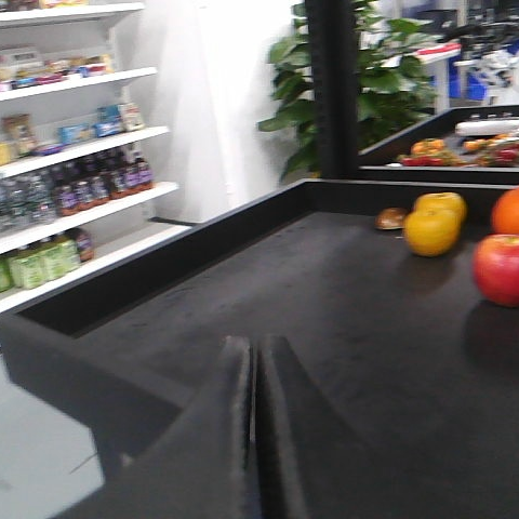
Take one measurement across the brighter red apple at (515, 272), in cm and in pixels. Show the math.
Physical span ≈ 9.2 cm
Edge pixels: (515, 235), (515, 306)
Span in pixels = 306 − 235 = 71 px
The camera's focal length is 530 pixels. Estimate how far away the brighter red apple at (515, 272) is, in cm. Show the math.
Depth = focal length × physical span / span in pixels = 530 × 9.2 / 71 = 68.7 cm
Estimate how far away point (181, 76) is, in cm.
282.2
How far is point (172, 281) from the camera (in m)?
0.932
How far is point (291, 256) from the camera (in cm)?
97.4
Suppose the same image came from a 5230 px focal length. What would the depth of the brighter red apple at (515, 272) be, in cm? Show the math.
Depth = focal length × physical span / span in pixels = 5230 × 9.2 / 71 = 677.7 cm
